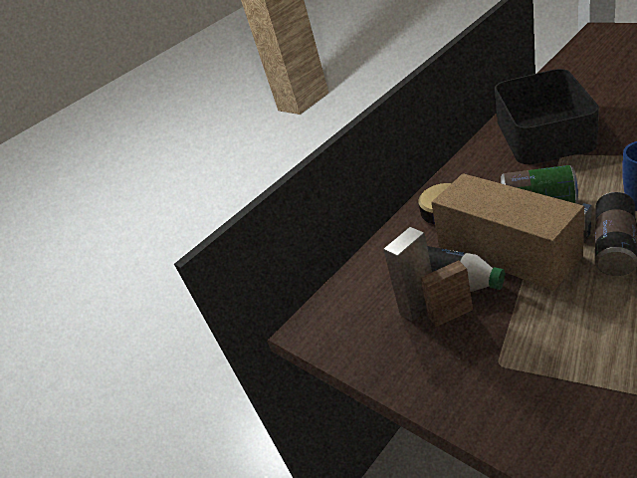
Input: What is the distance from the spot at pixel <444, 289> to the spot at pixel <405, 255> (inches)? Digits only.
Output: 3
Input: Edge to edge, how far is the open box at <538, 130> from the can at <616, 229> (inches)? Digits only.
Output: 7
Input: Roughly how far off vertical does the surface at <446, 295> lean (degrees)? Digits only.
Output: 0
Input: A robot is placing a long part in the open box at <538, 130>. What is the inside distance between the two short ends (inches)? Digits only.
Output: 8
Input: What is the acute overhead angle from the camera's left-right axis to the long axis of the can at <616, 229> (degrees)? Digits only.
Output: 69
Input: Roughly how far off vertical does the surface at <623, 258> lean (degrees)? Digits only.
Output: 1
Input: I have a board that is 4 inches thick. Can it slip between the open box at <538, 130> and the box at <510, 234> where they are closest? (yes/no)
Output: Yes
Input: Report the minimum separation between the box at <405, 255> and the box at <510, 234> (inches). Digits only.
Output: 4
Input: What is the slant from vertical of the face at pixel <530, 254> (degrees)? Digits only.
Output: 0
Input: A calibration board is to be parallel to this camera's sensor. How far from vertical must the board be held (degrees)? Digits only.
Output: 37
